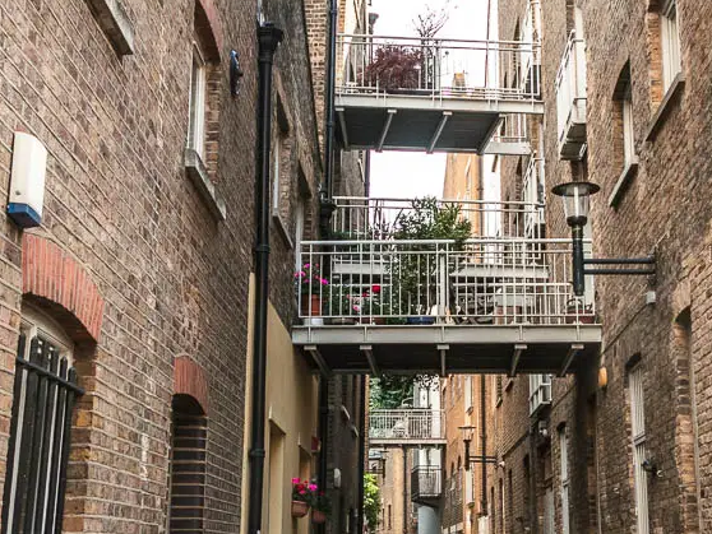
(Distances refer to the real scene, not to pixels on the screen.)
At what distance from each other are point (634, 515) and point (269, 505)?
378cm

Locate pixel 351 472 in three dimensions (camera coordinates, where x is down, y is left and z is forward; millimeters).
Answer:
(4020, 84, 22145)

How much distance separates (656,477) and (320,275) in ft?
17.4

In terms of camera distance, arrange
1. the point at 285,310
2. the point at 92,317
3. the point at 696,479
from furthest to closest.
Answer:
the point at 285,310
the point at 696,479
the point at 92,317

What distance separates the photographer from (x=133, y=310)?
6.48m

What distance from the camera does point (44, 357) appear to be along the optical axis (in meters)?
5.28

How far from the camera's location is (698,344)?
9.12m

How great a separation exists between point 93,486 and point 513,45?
15.1m

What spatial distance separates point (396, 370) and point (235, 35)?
648 centimetres

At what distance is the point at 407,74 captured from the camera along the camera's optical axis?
18578 mm

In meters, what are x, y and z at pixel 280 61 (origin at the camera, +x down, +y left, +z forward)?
(-2.13, 0.78, 11.92)

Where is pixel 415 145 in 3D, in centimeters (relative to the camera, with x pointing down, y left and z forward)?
(-211, -104, 1983)

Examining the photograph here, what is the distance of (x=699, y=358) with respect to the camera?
9089 millimetres

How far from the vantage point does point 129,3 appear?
6.32 metres

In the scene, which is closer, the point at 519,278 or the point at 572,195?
the point at 572,195

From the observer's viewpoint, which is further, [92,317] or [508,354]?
[508,354]

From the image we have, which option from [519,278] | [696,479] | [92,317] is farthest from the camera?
[519,278]

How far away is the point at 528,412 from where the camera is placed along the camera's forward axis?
20573mm

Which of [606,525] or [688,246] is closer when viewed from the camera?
[688,246]

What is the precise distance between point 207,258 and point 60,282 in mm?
3511

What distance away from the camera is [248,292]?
34.9ft

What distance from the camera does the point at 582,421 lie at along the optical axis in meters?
14.9

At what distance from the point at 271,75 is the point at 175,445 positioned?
413 cm
